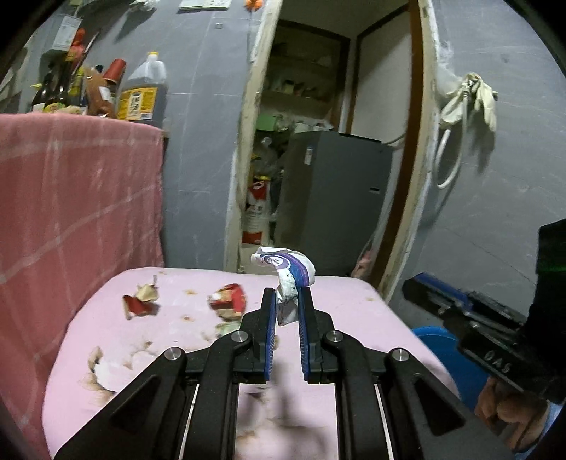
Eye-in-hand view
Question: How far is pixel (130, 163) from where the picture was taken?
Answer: About 31.1 centimetres from the camera.

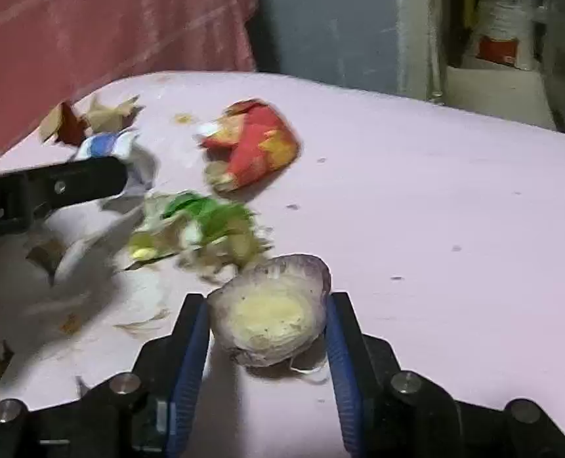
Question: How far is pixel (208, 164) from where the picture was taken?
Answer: About 20.8 centimetres from the camera.

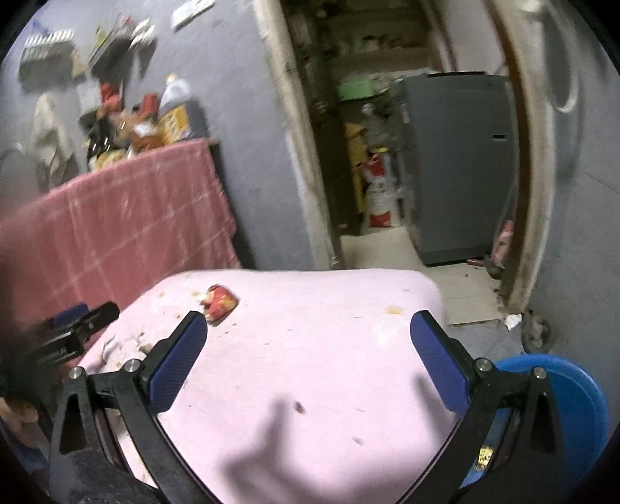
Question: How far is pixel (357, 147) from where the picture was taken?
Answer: About 137.6 centimetres from the camera.

